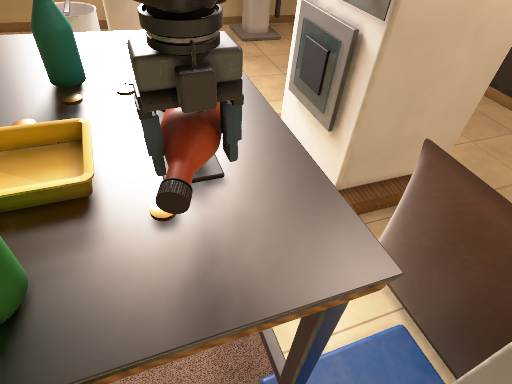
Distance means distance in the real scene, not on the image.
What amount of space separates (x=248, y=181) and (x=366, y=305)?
3.158 feet

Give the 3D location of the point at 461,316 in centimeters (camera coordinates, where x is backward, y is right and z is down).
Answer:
(-94.5, 59.0, 35.7)

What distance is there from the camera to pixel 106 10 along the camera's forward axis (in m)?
2.282

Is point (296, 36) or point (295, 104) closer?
point (296, 36)

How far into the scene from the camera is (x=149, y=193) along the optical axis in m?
0.517

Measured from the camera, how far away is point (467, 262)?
90.2 centimetres

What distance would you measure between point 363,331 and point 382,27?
1070 mm

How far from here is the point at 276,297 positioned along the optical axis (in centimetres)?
40.2

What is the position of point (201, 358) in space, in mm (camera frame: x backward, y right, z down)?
(-1076, -178, 545)

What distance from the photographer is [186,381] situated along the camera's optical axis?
102.4 cm

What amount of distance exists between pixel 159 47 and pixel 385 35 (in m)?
1.072

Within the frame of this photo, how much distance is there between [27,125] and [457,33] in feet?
4.539

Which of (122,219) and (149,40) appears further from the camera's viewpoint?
(122,219)

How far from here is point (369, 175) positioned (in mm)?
1602

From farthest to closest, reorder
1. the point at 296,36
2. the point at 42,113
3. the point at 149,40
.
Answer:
1. the point at 296,36
2. the point at 42,113
3. the point at 149,40

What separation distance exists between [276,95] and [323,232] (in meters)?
2.184

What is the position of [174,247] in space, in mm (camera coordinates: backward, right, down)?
(-445, -110, 75)

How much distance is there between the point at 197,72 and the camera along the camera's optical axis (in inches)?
10.67

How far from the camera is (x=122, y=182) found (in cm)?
53.0

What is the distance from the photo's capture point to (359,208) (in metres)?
1.599

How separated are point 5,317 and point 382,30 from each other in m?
1.240

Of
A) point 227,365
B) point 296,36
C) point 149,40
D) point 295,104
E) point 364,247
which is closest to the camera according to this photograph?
point 149,40

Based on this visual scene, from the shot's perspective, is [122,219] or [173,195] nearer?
[173,195]
